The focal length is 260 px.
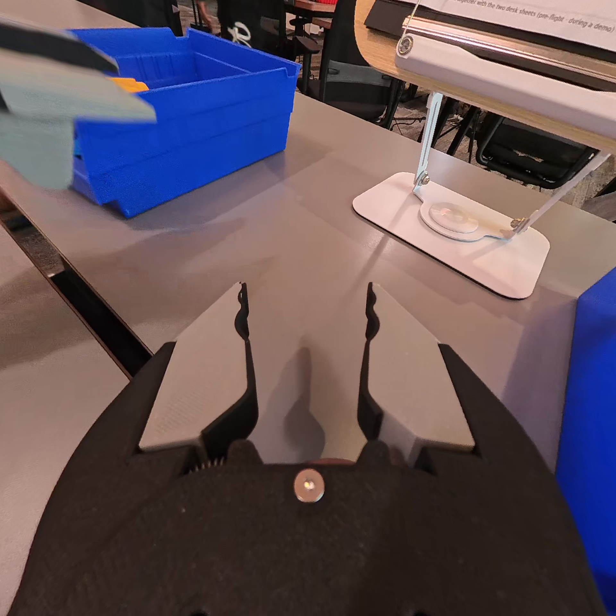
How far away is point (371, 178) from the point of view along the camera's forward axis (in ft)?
1.277

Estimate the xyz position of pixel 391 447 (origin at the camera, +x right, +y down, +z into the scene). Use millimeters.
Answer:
(22, 37, 68)

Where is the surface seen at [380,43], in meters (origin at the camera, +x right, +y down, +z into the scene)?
(0.065, -0.238, 0.232)

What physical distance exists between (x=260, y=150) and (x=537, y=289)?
0.382m

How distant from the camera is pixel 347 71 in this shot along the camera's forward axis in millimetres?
1403

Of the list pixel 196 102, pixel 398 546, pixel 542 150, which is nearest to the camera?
pixel 398 546

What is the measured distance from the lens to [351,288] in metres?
0.247

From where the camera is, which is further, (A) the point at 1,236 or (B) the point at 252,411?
(A) the point at 1,236

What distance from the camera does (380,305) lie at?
11.1cm

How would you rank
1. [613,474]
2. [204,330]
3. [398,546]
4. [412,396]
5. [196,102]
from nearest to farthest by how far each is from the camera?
1. [398,546]
2. [412,396]
3. [204,330]
4. [613,474]
5. [196,102]

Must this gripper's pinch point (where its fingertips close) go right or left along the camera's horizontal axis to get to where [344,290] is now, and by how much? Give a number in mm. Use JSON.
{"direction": "right", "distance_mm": 35}

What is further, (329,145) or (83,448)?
(329,145)

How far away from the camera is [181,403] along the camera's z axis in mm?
69

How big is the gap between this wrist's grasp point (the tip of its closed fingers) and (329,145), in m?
0.395

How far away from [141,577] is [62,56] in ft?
0.840

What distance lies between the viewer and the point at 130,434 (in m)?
0.062

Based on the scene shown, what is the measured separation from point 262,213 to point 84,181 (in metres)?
0.161

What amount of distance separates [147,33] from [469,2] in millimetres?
401

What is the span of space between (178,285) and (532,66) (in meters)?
0.310

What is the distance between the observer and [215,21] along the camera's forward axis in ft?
14.818

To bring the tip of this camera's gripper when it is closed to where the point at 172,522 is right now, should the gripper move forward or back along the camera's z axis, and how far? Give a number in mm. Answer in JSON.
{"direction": "back", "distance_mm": 108}

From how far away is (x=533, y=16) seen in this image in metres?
0.176

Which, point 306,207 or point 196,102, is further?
point 306,207

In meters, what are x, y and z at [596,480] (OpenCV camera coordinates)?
(0.155, 0.093, 0.139)

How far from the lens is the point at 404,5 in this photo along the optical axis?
8.41 inches

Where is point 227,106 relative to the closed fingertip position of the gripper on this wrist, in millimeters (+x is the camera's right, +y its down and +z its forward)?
(-86, -202, 125)

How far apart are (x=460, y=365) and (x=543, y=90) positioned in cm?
21.4
